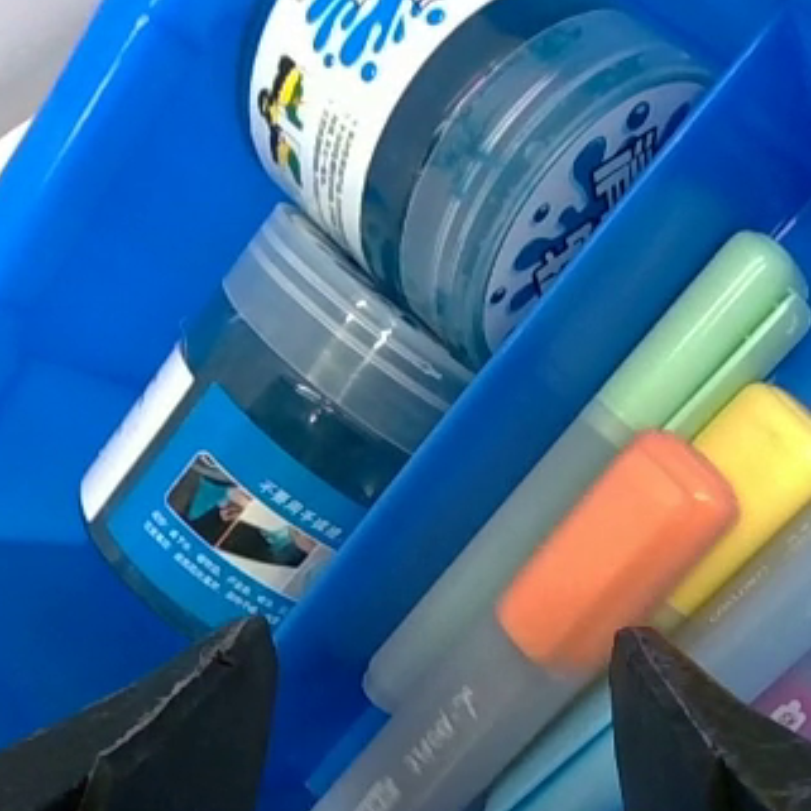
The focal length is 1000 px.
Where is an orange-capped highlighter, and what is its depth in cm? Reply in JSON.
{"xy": [658, 511], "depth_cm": 16.7}
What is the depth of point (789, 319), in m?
0.175
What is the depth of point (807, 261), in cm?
18.5
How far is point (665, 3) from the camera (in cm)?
15.6
